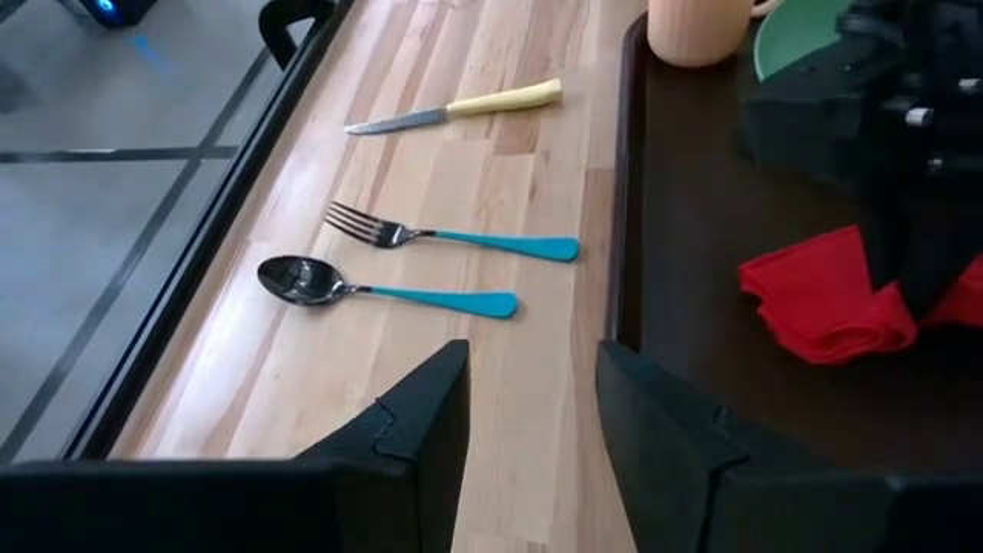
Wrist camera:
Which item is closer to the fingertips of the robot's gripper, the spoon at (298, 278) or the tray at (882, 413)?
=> the tray
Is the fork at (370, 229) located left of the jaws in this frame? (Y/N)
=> Y
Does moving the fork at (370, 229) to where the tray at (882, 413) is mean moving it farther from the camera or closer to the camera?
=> closer
